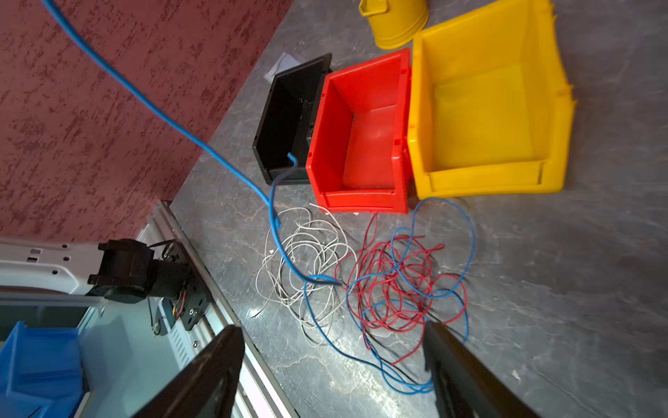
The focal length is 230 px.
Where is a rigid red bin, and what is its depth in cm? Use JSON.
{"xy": [358, 161], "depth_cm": 35.7}
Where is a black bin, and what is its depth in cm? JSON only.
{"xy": [284, 134], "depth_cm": 42.8}
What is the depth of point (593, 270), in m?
0.199
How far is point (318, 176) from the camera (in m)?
0.310
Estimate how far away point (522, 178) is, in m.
0.213
